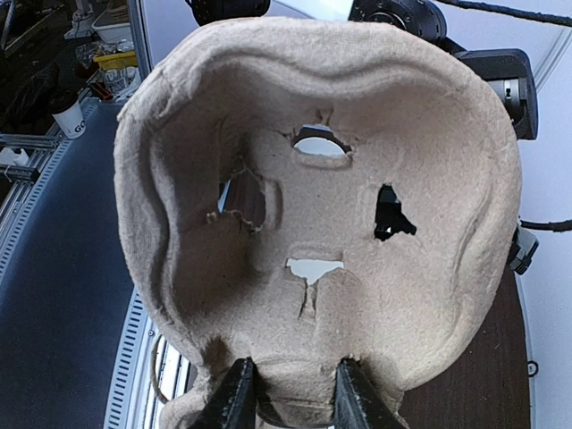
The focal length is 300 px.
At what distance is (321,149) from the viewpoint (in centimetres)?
64.8

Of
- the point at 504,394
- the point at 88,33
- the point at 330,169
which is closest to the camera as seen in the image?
the point at 330,169

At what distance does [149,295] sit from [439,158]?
92 mm

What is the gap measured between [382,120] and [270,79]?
0.107 feet

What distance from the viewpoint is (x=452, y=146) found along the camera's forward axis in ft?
0.233

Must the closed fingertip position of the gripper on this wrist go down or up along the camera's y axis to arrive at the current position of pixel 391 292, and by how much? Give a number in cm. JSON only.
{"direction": "up", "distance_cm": 2.7}

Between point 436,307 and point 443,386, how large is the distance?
0.527 meters

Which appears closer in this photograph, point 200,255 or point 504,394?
point 200,255

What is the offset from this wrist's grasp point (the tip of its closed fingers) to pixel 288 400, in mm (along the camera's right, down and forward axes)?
(-2, 6, -7)

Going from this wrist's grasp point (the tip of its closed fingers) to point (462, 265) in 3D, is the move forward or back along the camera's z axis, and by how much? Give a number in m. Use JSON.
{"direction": "back", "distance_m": 0.019}

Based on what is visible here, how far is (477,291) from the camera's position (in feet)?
0.234

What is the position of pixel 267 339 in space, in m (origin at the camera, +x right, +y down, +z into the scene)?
(-0.007, 0.041, 0.091)

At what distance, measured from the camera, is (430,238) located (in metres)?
0.085

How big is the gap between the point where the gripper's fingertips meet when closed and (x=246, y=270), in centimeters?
4.2

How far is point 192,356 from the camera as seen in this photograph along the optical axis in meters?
0.086

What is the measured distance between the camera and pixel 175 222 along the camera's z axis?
0.080 meters

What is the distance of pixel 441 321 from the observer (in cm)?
7.9

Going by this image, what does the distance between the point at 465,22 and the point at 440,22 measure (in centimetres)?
48.6

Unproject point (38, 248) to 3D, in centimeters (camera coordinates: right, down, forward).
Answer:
(-53.0, 7.7, 48.3)

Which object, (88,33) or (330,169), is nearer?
(330,169)

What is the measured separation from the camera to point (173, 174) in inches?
3.03

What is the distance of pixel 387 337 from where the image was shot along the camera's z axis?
8.9 centimetres

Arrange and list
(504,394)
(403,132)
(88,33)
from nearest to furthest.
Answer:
(403,132)
(504,394)
(88,33)

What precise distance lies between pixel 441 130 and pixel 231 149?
0.209ft

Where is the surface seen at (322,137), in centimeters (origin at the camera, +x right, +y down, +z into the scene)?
(7.1, -16.8, 66.3)

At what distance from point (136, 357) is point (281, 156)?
48.2 cm
